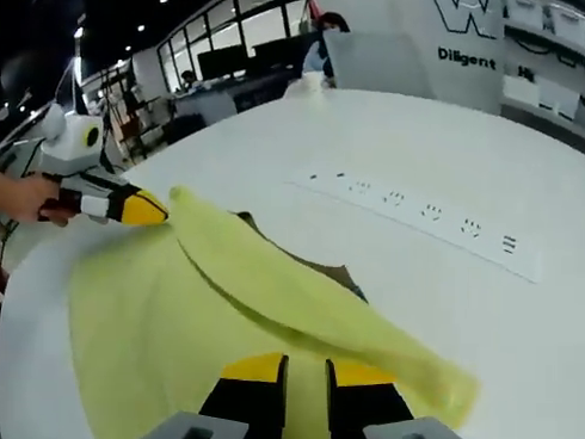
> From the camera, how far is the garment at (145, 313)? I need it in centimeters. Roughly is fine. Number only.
17
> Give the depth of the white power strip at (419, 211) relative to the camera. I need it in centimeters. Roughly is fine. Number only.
22
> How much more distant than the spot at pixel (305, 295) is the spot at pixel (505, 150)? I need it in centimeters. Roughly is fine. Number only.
16
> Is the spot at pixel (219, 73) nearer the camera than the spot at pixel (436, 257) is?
no
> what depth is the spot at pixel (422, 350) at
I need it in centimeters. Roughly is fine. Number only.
11
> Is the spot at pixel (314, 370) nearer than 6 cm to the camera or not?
no
